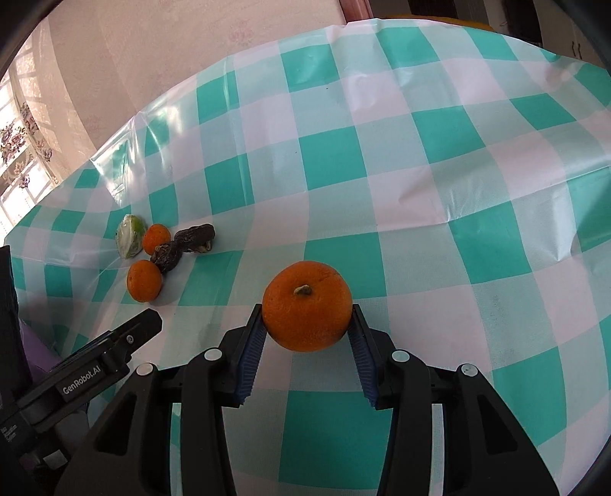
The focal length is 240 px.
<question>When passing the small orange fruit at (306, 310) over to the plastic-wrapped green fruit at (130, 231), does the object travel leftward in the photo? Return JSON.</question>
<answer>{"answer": "yes"}</answer>
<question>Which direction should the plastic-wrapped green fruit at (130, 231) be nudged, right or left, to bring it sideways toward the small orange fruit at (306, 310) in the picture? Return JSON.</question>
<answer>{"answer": "right"}</answer>
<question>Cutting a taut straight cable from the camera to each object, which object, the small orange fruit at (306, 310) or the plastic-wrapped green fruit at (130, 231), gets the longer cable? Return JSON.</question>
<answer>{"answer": "the plastic-wrapped green fruit"}</answer>
